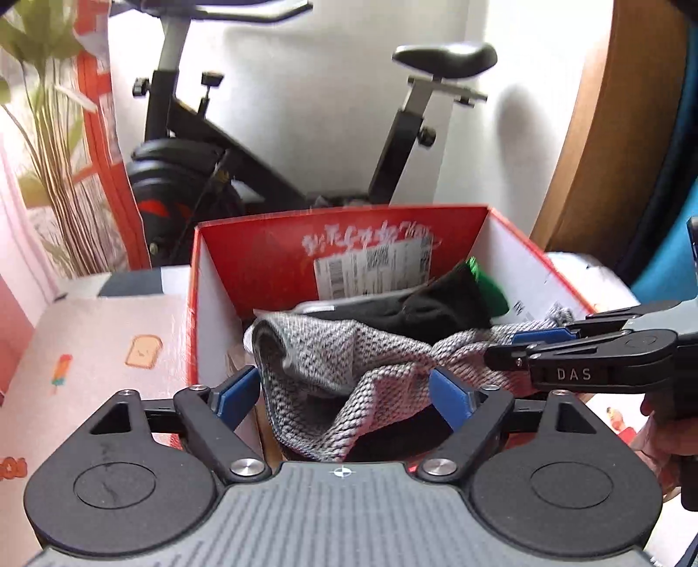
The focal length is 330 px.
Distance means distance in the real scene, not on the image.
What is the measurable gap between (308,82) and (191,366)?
0.955m

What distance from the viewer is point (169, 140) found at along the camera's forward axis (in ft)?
2.074

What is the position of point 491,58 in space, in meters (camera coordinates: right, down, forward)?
(0.323, -0.513, 0.518)

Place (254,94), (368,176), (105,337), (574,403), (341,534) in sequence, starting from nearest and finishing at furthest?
(341,534)
(574,403)
(105,337)
(254,94)
(368,176)

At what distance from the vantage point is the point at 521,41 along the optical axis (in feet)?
1.725

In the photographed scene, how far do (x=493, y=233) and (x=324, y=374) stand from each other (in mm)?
254

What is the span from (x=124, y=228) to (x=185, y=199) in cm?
20.5

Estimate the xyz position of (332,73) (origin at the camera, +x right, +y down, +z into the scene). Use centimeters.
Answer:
(-3.1, -66.5, 82.1)

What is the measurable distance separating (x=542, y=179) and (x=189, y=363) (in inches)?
28.77

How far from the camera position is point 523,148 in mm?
633

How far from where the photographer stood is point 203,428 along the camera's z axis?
73mm

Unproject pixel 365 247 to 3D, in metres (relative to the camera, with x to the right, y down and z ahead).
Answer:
(0.022, -0.046, 0.321)

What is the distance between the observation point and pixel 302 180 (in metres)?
1.048

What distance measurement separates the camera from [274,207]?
2.639 ft

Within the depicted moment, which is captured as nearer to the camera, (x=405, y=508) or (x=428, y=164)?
(x=405, y=508)

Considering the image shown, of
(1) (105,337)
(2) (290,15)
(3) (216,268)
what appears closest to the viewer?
(3) (216,268)

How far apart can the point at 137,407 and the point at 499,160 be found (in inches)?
35.51

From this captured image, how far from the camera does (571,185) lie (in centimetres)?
49.4

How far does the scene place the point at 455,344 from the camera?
0.231 metres

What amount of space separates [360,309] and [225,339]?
0.109 m

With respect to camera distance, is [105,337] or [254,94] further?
[254,94]

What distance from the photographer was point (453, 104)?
0.918 m
